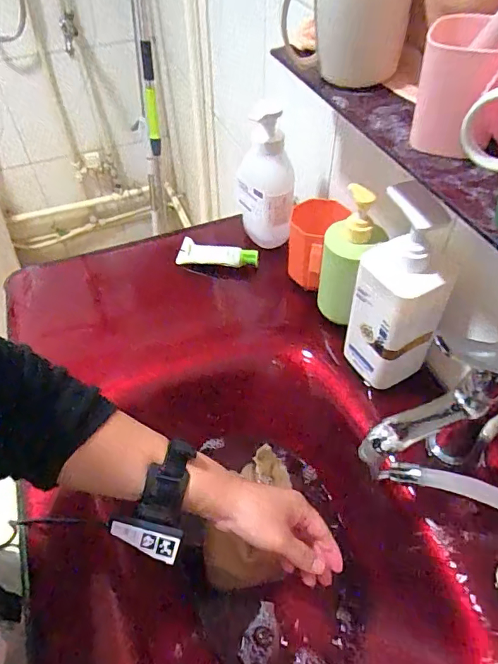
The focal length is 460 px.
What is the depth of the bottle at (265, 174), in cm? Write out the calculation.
Opposite edges: (265, 100), (265, 249)
Actual size ≈ 22.0 cm
Size in the image = 249 − 100 = 149 px
Depth = focal length × actual size ÷ size in the image = 460 × 22.0 ÷ 149 = 67.9 cm
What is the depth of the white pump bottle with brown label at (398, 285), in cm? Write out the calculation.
Opposite edges: (434, 197), (365, 383)
Actual size ≈ 21.4 cm
Size in the image = √((434 − 365)² + (383 − 197)²) = 198 px
Depth = focal length × actual size ÷ size in the image = 460 × 21.4 ÷ 198 = 49.7 cm
